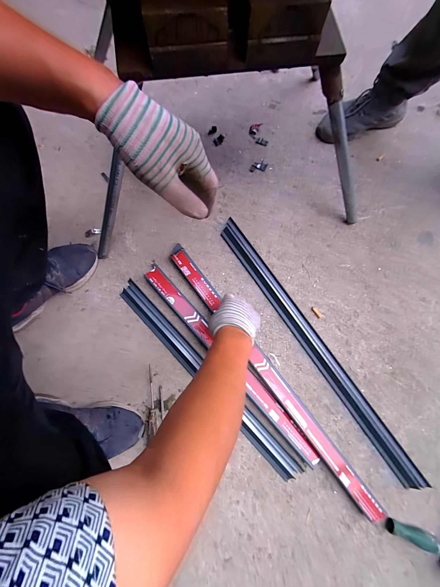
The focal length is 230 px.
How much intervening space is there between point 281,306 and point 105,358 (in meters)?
0.453

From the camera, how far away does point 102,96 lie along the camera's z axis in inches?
8.37

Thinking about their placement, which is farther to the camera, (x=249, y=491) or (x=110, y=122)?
(x=249, y=491)

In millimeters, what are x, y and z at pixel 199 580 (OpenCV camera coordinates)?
(-43, 606, 496)

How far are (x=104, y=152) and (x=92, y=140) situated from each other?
1.88 inches

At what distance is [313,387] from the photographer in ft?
1.877

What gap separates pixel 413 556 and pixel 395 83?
1084 mm

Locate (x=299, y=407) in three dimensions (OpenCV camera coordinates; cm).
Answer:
(18.6, 26.5, 54.9)

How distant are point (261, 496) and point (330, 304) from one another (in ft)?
1.566

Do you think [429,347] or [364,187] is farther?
[364,187]

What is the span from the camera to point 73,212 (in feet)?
2.070

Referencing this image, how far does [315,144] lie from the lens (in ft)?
2.320

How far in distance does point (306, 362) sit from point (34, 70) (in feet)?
2.113

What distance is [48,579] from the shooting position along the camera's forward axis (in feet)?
0.385

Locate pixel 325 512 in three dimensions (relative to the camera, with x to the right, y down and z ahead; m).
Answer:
(0.232, 0.482, 0.518)

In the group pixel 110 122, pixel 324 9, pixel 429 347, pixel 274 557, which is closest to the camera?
pixel 110 122

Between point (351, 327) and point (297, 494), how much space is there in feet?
1.321

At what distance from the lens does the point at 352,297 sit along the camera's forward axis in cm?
61.6

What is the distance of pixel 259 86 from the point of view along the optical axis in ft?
2.444

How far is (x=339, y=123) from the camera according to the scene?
45.5cm

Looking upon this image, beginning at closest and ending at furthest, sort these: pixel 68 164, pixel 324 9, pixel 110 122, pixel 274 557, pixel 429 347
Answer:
pixel 110 122
pixel 324 9
pixel 274 557
pixel 429 347
pixel 68 164

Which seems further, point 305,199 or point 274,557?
point 305,199

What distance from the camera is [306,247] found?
0.637 metres
